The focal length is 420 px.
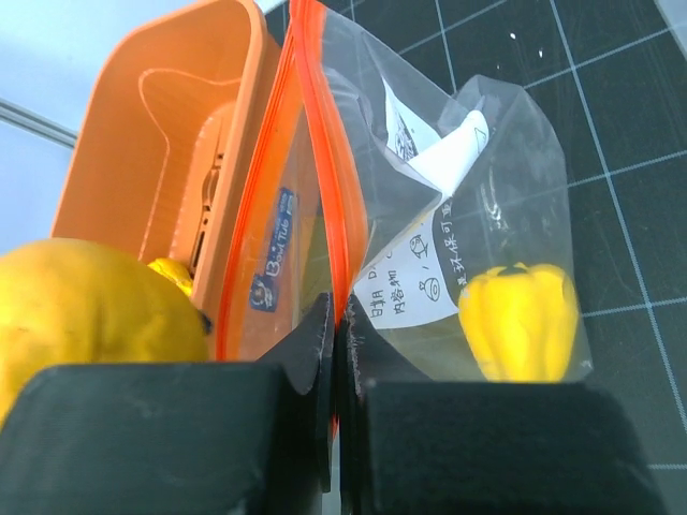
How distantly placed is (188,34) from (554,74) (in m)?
0.376

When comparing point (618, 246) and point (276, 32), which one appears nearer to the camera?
point (618, 246)

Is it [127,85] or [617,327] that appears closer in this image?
[617,327]

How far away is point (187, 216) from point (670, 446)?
0.555 metres

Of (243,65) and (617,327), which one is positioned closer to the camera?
(617,327)

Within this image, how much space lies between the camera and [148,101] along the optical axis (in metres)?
0.525

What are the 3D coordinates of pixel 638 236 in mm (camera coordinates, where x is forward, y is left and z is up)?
(314, -221, 16)

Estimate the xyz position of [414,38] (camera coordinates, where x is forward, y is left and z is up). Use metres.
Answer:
(0.465, -0.078, 0.244)

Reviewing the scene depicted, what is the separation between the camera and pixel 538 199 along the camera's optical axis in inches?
13.86

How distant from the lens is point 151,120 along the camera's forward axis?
538 mm

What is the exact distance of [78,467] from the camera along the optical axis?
0.033 meters

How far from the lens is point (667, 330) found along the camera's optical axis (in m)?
0.293

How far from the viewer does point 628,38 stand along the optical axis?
0.348 metres

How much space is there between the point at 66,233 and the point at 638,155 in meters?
0.565

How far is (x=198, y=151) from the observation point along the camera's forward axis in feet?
1.937

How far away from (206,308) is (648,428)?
32.2 cm

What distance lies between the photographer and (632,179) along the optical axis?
0.324 meters

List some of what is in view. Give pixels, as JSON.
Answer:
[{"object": "bag", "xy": [451, 215]}, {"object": "pepper", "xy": [521, 321]}, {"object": "zipper", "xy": [330, 161]}]
